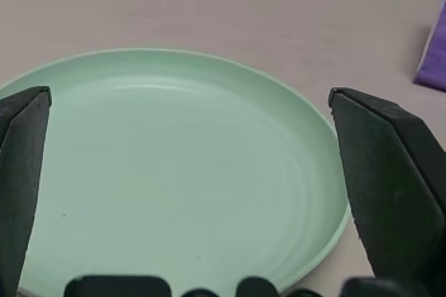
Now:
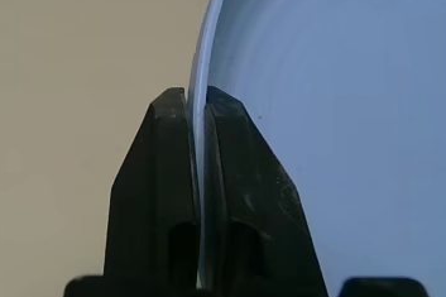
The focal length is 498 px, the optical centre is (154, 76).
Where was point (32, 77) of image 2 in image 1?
out of view
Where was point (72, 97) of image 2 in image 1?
out of view
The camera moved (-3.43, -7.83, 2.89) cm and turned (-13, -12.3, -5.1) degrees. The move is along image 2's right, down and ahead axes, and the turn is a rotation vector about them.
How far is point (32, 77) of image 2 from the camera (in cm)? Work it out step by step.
Match in image 1: out of view, so can't triangulate
Depth ≈ 31.8 cm
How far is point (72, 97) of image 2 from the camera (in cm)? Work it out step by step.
Match in image 1: out of view, so can't triangulate
Depth ≈ 30.4 cm
